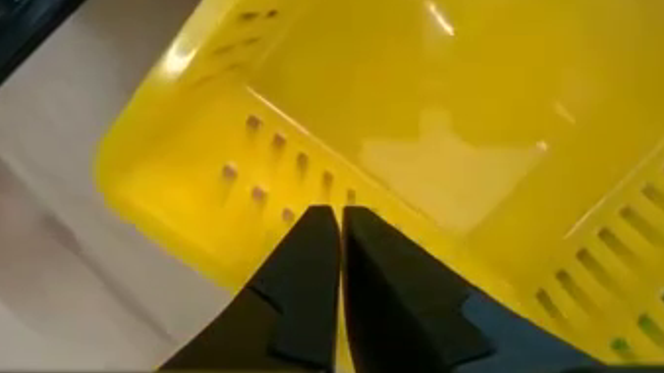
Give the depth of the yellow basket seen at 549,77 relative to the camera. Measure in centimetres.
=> Roughly 21.5 cm from the viewpoint.
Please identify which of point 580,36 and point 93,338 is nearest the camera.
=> Going with point 580,36.
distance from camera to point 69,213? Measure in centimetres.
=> Somewhere near 23.1 cm.
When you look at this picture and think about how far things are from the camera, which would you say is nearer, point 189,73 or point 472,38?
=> Point 189,73 is closest.
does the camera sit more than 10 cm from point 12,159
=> yes
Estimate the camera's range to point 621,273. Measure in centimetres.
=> Somewhere near 20.4 cm.
